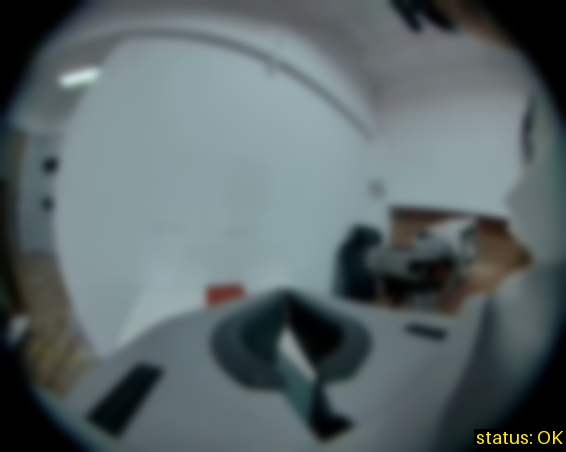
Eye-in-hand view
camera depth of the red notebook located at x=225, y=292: 51 centimeters.
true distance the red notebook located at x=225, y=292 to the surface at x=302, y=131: 94 centimeters.
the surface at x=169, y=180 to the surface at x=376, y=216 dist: 163 centimeters.
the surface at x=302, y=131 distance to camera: 70 centimeters.
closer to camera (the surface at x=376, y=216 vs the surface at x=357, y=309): The surface at x=357, y=309.
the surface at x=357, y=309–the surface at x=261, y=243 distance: 62 centimeters.
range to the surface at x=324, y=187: 84 centimeters.
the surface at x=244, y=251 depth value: 63 centimeters.
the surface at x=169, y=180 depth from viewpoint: 42 centimeters.
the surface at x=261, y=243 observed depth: 67 centimeters.
